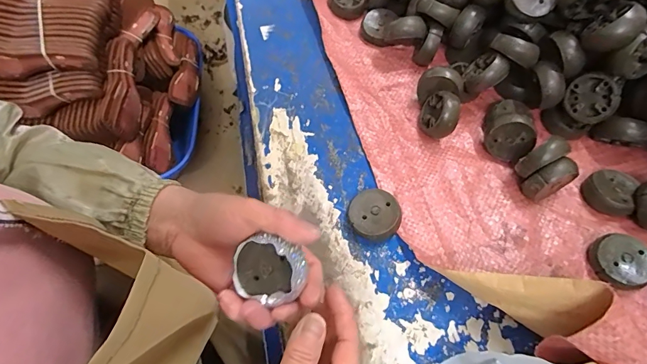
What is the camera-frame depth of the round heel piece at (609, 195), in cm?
40.8
